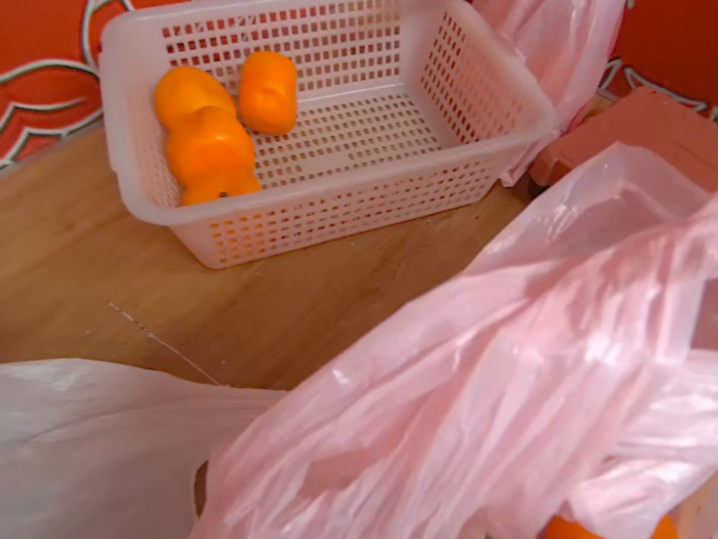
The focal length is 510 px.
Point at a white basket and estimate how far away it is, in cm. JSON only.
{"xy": [423, 108], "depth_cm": 58.3}
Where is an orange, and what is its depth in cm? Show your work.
Position in the image: (189, 89)
Endpoints: (154, 102), (223, 87)
Span in pixels = √((223 − 154)² + (102 − 87)²) = 71 px
True span ≈ 6.3 cm
Distance from the camera = focal length × true span / span in pixels = 510 × 6.3 / 71 = 45.3 cm
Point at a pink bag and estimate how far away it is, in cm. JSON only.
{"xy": [551, 0], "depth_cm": 44.7}
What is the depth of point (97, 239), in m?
0.45
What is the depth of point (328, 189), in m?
0.36
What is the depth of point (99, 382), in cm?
31.8
